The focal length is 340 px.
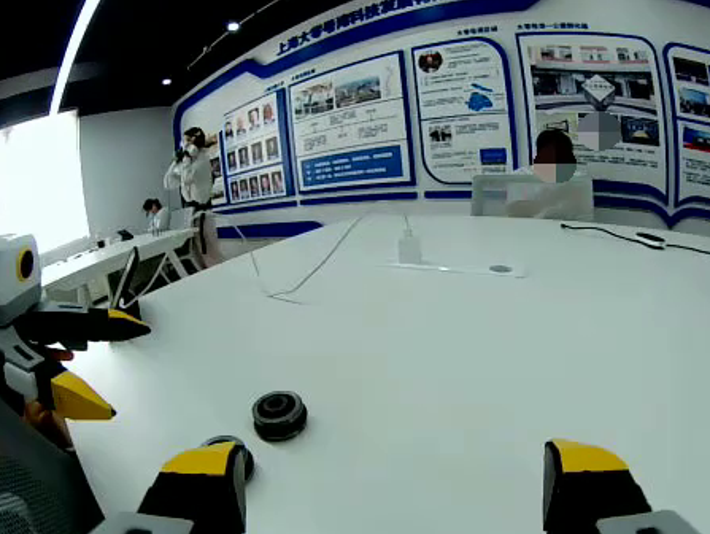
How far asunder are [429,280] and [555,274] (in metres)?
0.21

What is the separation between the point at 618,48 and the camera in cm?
125.1

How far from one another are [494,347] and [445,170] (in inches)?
82.99

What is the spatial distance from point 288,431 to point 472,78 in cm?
230.8

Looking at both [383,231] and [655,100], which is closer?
[383,231]

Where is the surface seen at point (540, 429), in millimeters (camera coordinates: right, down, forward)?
(130, 115, 191)

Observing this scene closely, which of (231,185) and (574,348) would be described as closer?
(574,348)

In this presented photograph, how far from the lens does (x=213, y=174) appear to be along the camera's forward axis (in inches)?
141.82

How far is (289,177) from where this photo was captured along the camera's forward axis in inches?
118.44

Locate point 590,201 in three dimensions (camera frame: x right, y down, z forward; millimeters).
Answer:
(758, -232, 892)

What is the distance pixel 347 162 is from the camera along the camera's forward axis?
264.0 centimetres

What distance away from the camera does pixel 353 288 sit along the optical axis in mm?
542

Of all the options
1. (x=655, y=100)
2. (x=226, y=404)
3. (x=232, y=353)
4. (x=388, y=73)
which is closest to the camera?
(x=226, y=404)

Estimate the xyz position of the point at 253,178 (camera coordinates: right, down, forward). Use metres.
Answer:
(-1.056, -0.908, 3.279)

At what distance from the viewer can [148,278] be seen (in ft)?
6.43

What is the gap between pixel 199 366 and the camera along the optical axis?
350 millimetres

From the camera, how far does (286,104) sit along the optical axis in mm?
2767

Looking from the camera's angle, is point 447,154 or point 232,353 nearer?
point 232,353

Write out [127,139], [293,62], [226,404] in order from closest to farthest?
[226,404] → [293,62] → [127,139]

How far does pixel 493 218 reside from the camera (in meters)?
1.05

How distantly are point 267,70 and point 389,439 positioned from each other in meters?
3.37

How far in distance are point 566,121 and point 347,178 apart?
1715 millimetres

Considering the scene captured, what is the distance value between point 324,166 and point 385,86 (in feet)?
2.78
